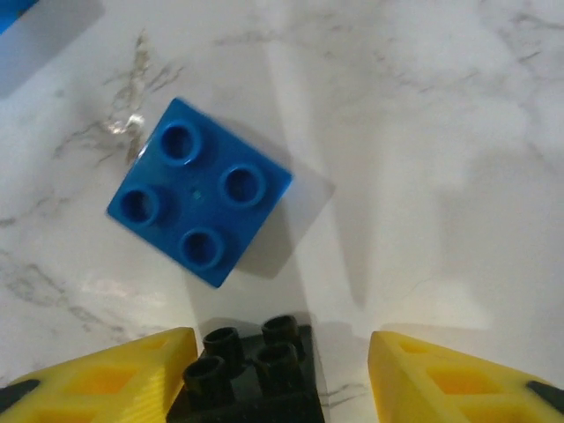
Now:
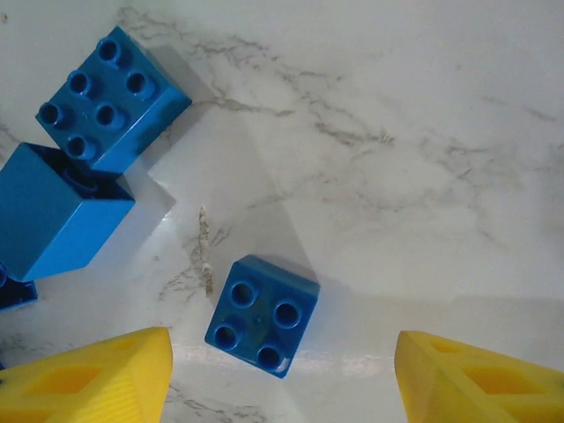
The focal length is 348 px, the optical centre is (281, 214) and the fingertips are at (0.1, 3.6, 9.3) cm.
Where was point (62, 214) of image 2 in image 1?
out of view
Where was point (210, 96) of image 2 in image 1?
out of view
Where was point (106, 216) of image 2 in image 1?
out of view
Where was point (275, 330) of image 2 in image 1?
[218, 209]
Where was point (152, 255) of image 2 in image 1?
[55, 87]
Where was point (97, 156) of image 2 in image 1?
out of view
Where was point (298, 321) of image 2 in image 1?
[258, 199]
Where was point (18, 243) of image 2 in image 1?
out of view
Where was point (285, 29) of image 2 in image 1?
out of view
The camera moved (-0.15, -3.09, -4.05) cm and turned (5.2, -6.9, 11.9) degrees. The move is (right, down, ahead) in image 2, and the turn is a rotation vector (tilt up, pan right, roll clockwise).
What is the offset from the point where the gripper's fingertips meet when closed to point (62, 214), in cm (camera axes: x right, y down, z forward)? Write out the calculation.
Match in image 1: out of view, so can't triangulate
Depth by eye: about 11.6 cm
Right of the camera = (x - centre x) * depth / focal length = (62 - 281) * 11.6 / 348 = -7.3 cm
Down from the camera = (y - centre y) * depth / focal length = (214 - 214) * 11.6 / 348 = 0.0 cm
Offset = (right, down, depth) - fingertips = (-7.3, 0.0, 11.6) - (0.1, 3.6, 9.3) = (-7.4, -3.6, 2.3) cm
Between the fingers? no
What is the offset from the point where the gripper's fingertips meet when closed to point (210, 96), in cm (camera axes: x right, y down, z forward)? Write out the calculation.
Match in image 1: out of view, so can't triangulate
Depth by eye: about 13.9 cm
Right of the camera = (x - centre x) * depth / focal length = (210 - 281) * 13.9 / 348 = -2.8 cm
Down from the camera = (y - centre y) * depth / focal length = (96 - 214) * 13.9 / 348 = -4.7 cm
Offset = (right, down, depth) - fingertips = (-2.8, -4.7, 13.9) - (0.1, 3.6, 9.3) = (-2.9, -8.3, 4.6) cm
Between the fingers? no
